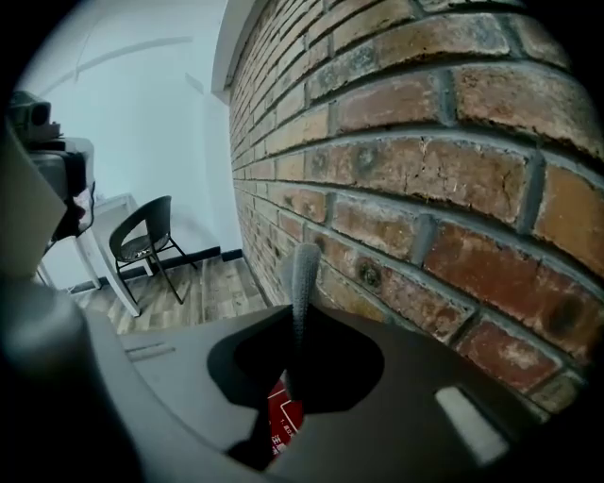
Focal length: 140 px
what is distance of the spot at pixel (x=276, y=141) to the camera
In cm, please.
Looks like 27.7cm.
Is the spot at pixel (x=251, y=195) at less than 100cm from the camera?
yes
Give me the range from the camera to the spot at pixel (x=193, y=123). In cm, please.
Somewhere near 76.7cm.
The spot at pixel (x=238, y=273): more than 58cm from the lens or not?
yes
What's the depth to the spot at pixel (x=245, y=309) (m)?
It's roughly 0.774m from the lens.
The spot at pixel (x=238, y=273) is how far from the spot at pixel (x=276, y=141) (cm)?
Straight line: 107.0cm.
